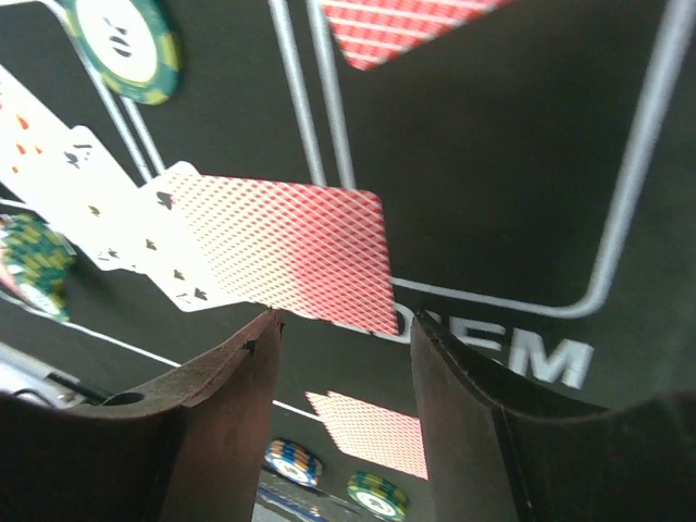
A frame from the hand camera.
By my estimate, the point at 165,408 is 6.5 cm from the camera.
The straight-line distance between the point at 469,303 and the point at 467,324 is 1.0 cm.
Measured in 3D, the distance from the point at 160,95 to the point at 166,37 is 2.0 cm.
The point at 469,303 is at a depth of 13.4 cm.
The point at 160,95 lies at roughly 12.9 cm from the camera.
The point at 86,331 sits 33.9 cm from the camera.
The Euclidean distance from the point at 86,331 to the point at 382,228 measures 31.0 cm.
By my estimate, the point at 166,37 is 11.4 cm from the camera.
